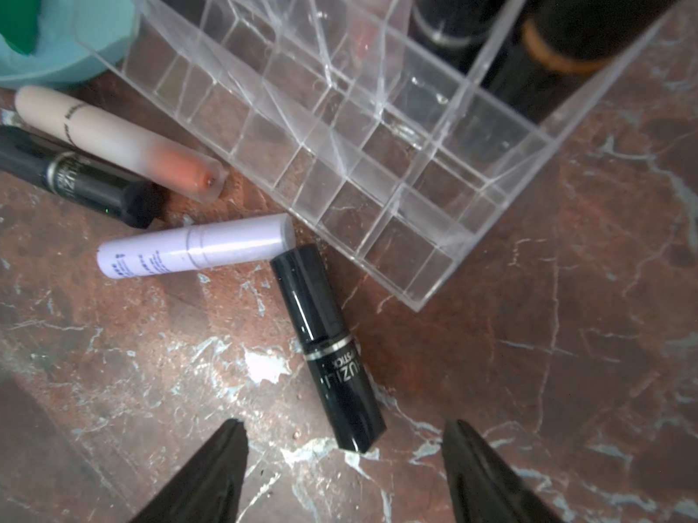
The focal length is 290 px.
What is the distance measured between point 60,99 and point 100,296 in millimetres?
82

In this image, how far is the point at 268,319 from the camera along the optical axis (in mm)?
130

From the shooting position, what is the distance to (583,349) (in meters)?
0.118

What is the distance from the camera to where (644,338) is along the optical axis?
11.6cm

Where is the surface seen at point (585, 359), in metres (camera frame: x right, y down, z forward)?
(0.093, 0.036, 0.118)

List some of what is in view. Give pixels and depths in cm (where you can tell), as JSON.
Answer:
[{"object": "organizer", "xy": [341, 149]}, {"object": "black lipstick", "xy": [324, 335], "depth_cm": 10.8}]

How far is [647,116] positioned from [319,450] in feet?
0.597

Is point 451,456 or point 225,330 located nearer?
point 451,456

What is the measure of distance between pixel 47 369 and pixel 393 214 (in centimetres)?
18.1

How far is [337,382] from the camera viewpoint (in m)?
0.108

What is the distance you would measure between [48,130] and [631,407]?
26.4 cm

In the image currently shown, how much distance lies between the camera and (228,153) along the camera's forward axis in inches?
5.17

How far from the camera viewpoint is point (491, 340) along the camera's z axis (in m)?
0.121

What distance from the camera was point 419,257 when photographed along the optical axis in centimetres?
12.2

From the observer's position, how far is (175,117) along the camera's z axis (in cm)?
13.5

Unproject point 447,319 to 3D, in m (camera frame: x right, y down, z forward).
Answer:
(0.041, 0.023, 0.123)

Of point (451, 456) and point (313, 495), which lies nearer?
point (451, 456)
